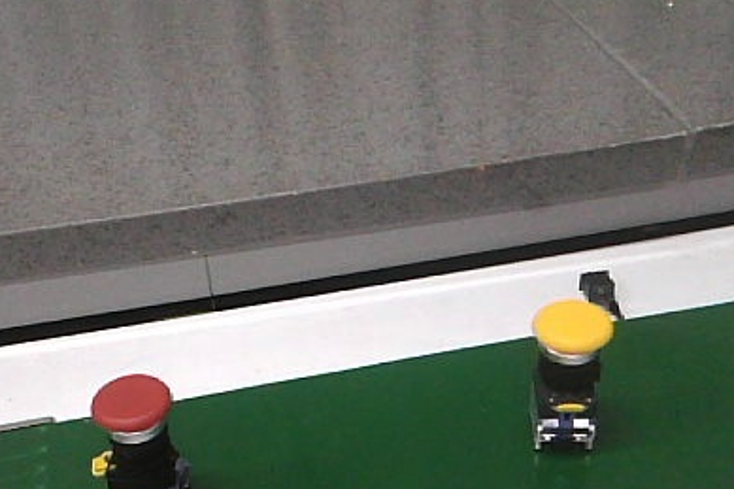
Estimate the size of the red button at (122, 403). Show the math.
Physical size ≈ 3.7 cm
Endpoints: (93, 403), (170, 403)
Size in pixels = 170 − 93 = 77 px
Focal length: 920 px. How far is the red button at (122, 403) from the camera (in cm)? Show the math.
Distance = focal length × physical size ÷ size in pixels = 920 × 3.7 ÷ 77 = 44.2 cm
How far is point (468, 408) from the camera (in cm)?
51.5
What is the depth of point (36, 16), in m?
1.008
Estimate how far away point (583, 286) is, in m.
0.692
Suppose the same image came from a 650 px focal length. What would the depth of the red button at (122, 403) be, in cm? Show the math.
Distance = focal length × physical size ÷ size in pixels = 650 × 3.7 ÷ 77 = 31.2 cm
